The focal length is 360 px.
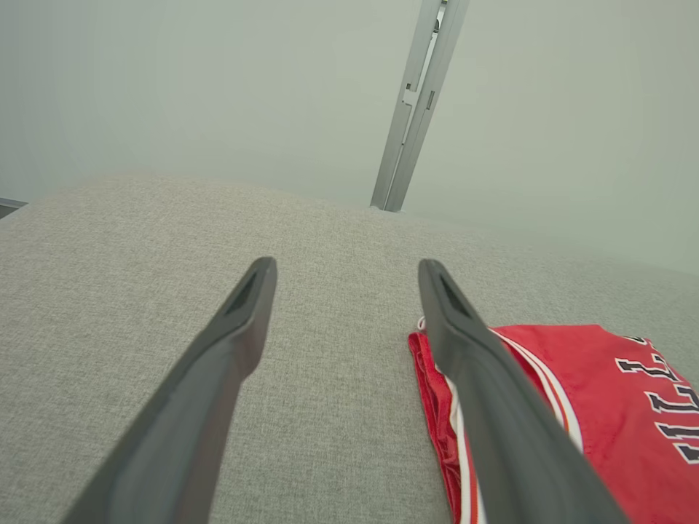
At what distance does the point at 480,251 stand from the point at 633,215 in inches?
24.93

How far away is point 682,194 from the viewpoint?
30.92 inches

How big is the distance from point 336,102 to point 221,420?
71.3 cm

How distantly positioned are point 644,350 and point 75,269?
446mm

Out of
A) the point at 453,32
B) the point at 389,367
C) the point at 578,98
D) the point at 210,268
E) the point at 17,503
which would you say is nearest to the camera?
the point at 17,503

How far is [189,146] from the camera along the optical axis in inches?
29.05

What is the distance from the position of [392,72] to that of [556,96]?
322mm

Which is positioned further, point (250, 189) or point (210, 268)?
point (250, 189)

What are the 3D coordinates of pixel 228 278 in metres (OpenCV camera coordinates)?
(-0.100, 0.013, 0.290)

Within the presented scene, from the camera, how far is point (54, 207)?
34.5 centimetres

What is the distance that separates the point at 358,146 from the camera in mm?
739

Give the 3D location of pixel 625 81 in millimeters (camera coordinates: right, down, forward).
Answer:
(526, -344, 665)

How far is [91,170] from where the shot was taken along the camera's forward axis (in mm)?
763

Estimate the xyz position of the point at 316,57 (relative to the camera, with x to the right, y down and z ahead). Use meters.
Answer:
(-0.062, -0.384, 0.648)

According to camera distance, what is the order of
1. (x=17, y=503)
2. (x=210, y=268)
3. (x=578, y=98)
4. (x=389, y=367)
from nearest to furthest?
1. (x=17, y=503)
2. (x=389, y=367)
3. (x=210, y=268)
4. (x=578, y=98)

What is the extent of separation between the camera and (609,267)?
491mm

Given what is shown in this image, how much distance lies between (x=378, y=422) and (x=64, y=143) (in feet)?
2.96

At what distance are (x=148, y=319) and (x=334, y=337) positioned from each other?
5.14 inches

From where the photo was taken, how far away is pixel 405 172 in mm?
768

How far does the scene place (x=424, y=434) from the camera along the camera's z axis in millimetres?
218

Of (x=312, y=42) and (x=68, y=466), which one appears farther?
(x=312, y=42)

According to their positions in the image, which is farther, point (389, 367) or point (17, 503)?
point (389, 367)

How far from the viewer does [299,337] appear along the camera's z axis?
10.00 inches
